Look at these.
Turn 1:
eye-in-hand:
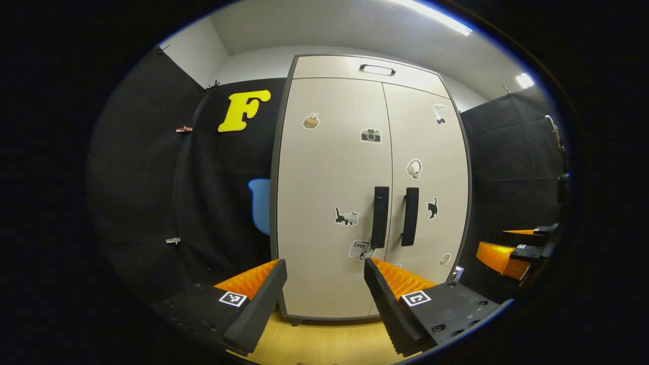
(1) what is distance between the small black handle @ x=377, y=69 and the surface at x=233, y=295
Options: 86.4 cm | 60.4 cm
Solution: 60.4 cm
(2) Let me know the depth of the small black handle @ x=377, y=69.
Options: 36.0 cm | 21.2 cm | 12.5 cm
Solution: 36.0 cm
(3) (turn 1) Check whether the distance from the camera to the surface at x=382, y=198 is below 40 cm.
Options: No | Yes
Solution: Yes
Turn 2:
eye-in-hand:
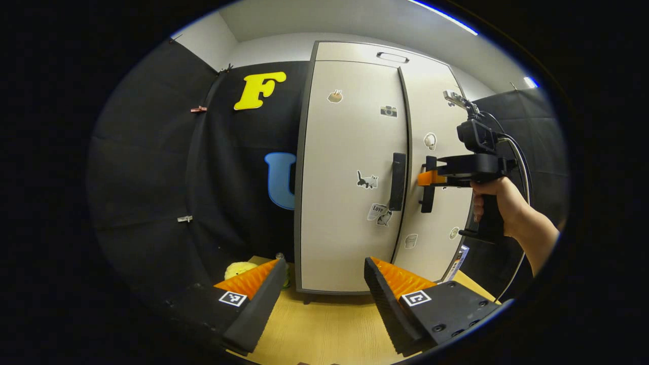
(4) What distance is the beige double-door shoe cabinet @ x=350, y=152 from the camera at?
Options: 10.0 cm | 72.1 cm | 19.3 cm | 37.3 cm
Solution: 37.3 cm
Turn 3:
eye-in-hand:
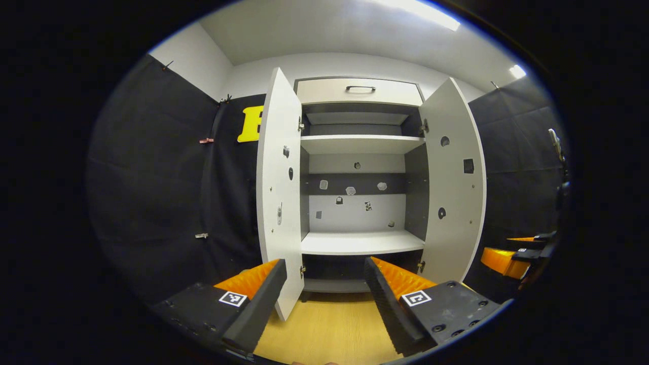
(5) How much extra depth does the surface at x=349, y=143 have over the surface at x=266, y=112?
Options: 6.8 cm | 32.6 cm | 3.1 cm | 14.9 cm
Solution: 32.6 cm
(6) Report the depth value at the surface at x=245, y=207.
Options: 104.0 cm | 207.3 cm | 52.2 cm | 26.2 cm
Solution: 104.0 cm
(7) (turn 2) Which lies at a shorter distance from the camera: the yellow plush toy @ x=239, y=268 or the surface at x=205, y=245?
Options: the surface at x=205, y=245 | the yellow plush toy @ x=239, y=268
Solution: the yellow plush toy @ x=239, y=268
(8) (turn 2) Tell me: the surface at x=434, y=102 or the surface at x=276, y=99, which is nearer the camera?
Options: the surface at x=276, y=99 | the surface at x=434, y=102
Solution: the surface at x=434, y=102
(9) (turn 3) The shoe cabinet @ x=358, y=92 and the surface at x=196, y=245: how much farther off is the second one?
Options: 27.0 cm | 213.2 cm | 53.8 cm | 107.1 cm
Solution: 27.0 cm
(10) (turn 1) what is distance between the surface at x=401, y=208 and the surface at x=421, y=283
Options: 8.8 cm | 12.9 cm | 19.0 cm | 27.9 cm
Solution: 27.9 cm
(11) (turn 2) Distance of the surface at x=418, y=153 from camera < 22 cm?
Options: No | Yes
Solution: No
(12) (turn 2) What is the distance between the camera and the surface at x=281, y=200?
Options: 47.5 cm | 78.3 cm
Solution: 78.3 cm
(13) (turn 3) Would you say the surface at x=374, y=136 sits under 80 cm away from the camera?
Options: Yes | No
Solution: Yes
